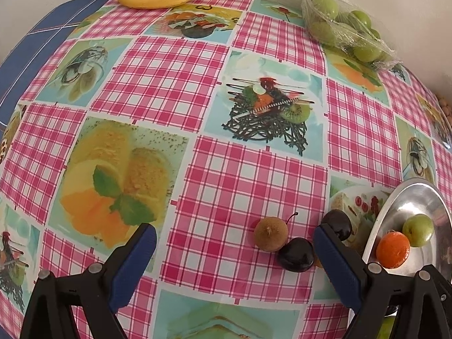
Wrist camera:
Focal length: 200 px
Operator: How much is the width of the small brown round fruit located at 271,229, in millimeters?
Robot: 24 mm
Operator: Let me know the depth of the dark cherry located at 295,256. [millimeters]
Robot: 130 mm
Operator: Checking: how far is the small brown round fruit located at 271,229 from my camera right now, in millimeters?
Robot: 134 mm
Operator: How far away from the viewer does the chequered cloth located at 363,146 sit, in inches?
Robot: 7.8 in
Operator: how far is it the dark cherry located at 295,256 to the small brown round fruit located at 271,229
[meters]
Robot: 0.028 m
